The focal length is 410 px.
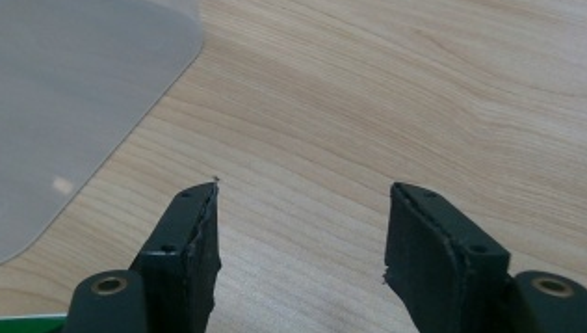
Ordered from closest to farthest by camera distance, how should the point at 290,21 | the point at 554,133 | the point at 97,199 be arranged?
the point at 97,199 → the point at 554,133 → the point at 290,21

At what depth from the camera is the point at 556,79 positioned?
0.222 m

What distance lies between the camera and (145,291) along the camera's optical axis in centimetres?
6.9

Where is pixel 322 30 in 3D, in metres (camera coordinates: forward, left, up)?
(0.239, -0.016, 0.078)

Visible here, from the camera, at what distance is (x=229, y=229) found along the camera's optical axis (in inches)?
6.79

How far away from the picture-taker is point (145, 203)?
178 millimetres

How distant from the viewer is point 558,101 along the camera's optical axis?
0.214 meters

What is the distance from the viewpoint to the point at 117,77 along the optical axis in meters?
0.217

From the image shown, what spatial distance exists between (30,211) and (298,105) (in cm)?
13.6

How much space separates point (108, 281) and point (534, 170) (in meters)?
0.191

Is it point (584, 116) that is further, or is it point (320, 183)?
point (584, 116)

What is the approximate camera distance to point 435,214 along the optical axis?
0.284 ft

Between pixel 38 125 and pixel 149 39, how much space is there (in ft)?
0.255

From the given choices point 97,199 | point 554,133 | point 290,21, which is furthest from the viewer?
point 290,21

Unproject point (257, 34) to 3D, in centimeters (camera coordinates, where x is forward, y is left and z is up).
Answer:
(23.7, 2.1, 7.6)

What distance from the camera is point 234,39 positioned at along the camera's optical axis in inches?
9.23

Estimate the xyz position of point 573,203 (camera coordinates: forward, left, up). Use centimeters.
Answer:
(18.4, -12.3, -1.7)

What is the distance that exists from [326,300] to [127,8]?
0.686 ft

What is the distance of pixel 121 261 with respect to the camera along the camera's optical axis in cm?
16.3

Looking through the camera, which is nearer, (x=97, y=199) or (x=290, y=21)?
(x=97, y=199)

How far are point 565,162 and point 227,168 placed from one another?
15.7 cm

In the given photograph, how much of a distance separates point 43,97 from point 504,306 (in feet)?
0.743

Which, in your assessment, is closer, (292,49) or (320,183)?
(320,183)
